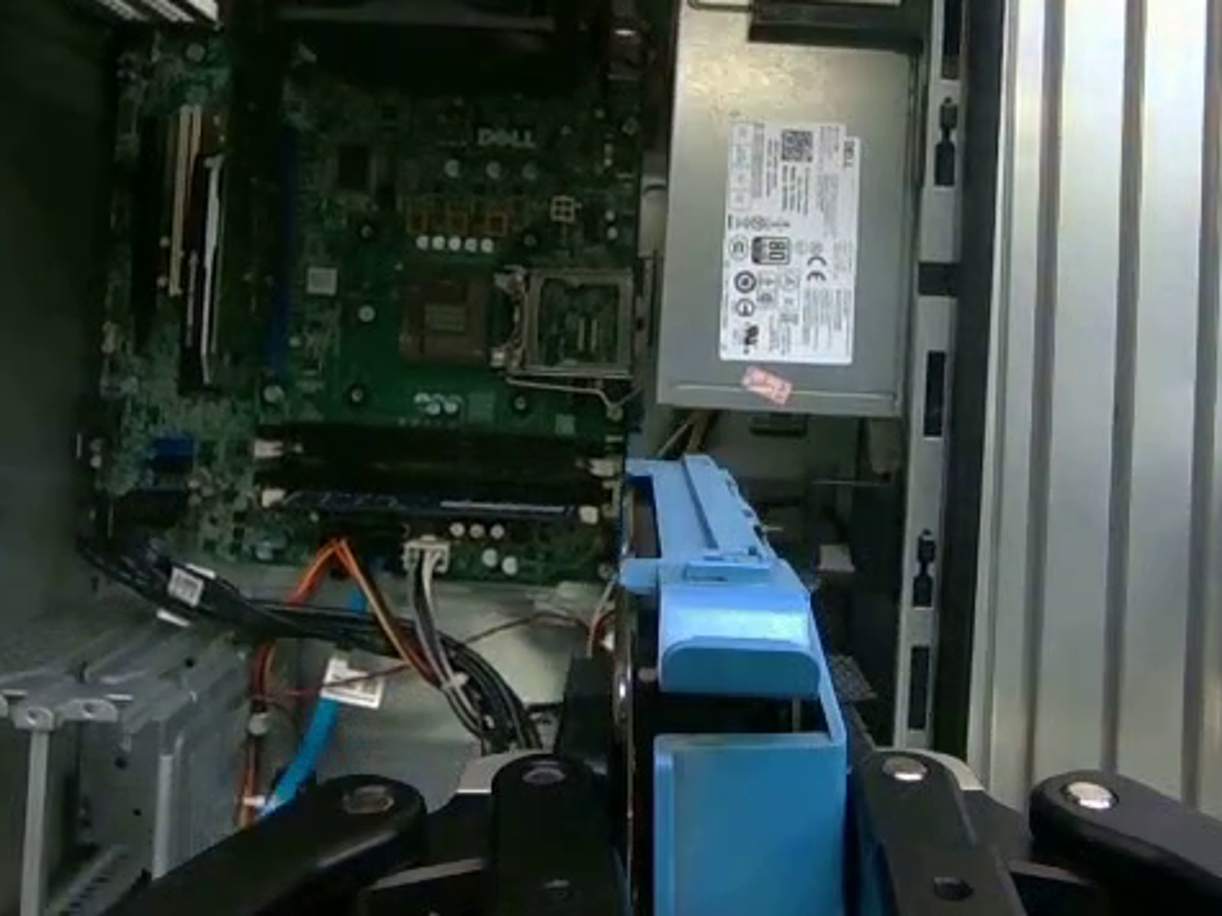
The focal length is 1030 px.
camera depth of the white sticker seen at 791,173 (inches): 13
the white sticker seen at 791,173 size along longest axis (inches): 3
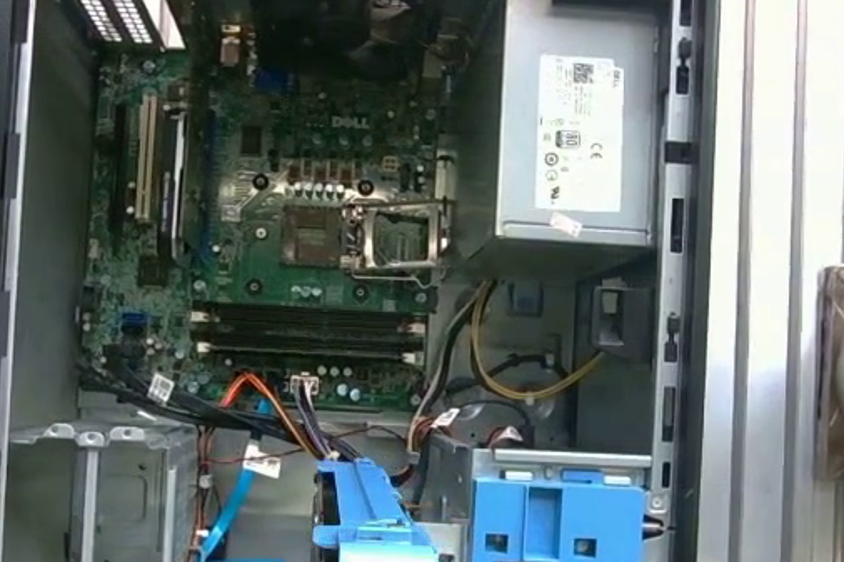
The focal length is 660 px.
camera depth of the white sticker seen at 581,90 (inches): 13
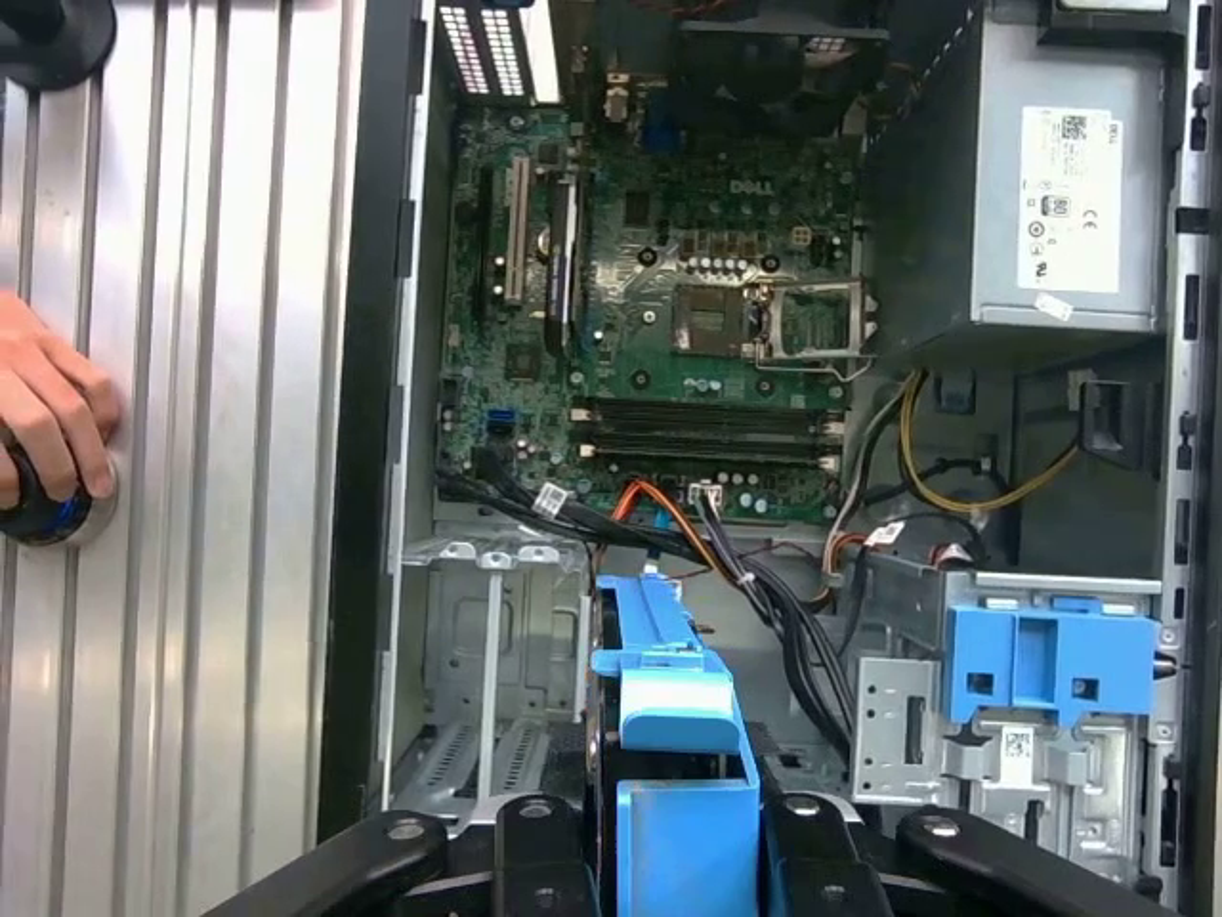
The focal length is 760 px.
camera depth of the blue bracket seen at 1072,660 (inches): 12
